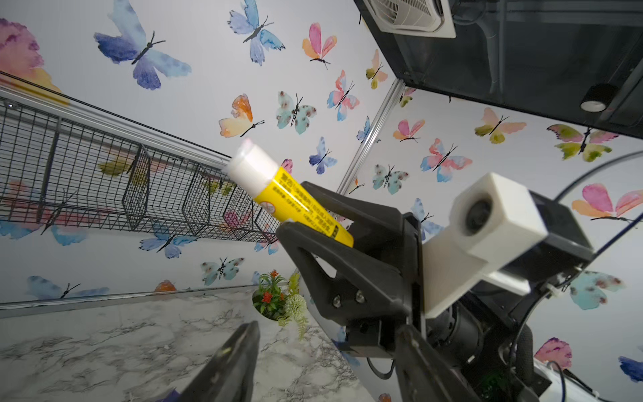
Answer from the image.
Should you shift left or right to be lined up with the yellow glue stick @ <269, 183>? Answer in a sentence.
Pretty sure it's left.

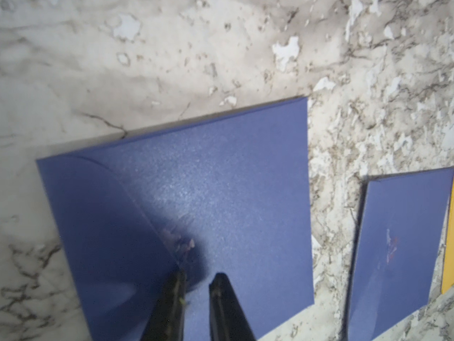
Should you shift left or right to be lined up with the dark blue paper envelope @ <407, 200>? Answer in a sentence.
Pretty sure it's right.

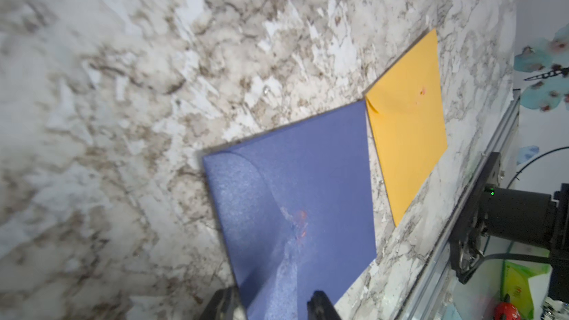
Should you shift left or right to be lined up with the orange-yellow envelope @ <405, 102>? Answer in a sentence.
Pretty sure it's right.

